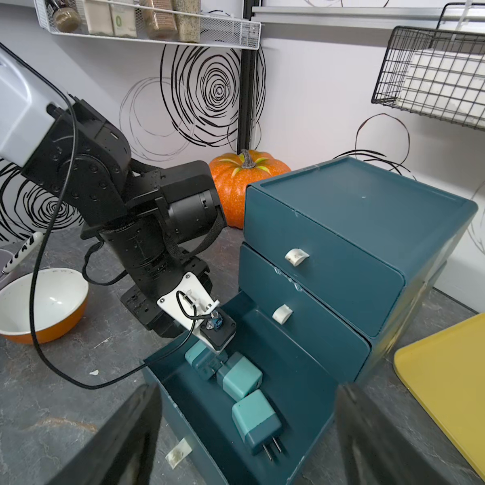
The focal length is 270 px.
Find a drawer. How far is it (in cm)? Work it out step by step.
Position in the image: (313, 327)
Edges: (239, 261), (360, 369)
Size in pixels = √((360 - 239)² + (369 - 261)²) = 162 px
Actual size ≈ 18.1 cm
Depth = focal length × actual size / size in pixels = 270 × 18.1 / 162 = 30.2 cm
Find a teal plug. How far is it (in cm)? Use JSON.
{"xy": [238, 376], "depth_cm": 33.6}
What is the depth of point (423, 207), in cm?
30.0
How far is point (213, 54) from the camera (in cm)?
71.5
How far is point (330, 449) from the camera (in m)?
0.311
